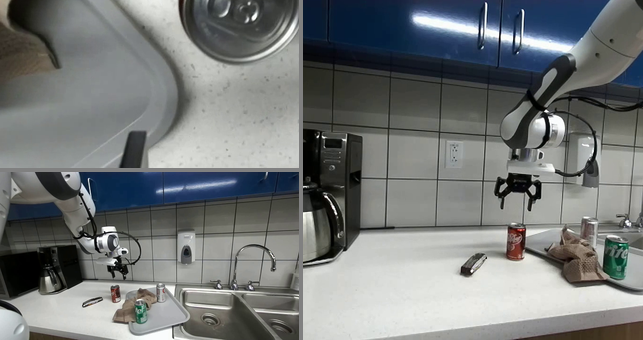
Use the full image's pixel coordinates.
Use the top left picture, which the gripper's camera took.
the depth at the grey tray at (x=70, y=127)? Measure in millimeters.
317 millimetres.
quick check: the red can at (x=243, y=3) or the point at (x=18, y=26) closer to cam?
The red can at (x=243, y=3).
I need to know which of the point at (x=58, y=54) and the point at (x=292, y=33) is farther from the camera.
The point at (x=58, y=54).
